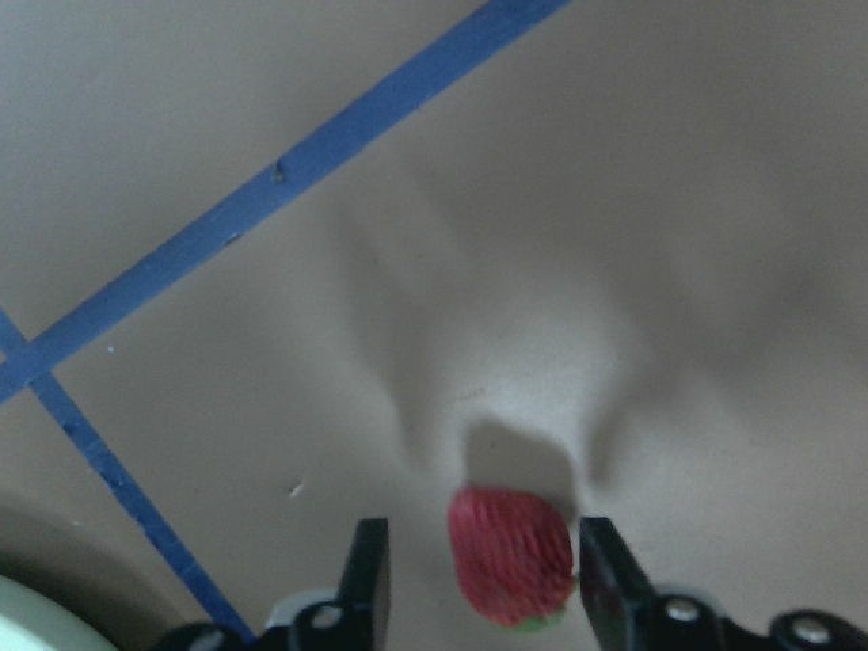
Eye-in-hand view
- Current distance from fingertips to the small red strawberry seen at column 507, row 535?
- 0.3 inches
